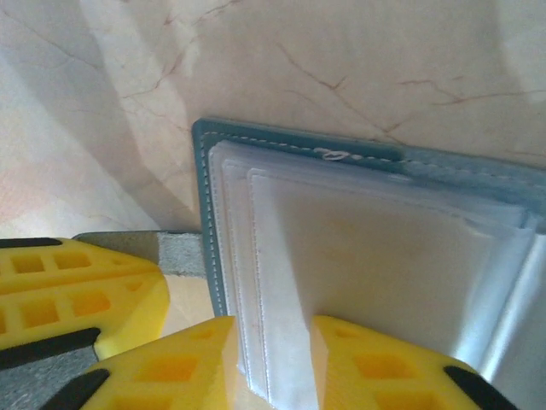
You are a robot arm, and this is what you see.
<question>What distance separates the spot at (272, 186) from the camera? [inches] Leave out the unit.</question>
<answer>3.2</answer>
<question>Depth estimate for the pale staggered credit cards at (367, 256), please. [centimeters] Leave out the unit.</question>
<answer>7.5</answer>
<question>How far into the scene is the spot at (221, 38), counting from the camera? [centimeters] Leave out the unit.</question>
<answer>8.2</answer>
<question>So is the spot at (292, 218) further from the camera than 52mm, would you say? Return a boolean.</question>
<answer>true</answer>
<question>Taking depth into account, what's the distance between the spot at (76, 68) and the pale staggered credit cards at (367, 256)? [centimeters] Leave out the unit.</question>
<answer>11.7</answer>
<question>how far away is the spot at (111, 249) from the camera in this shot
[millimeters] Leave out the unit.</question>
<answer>125</answer>
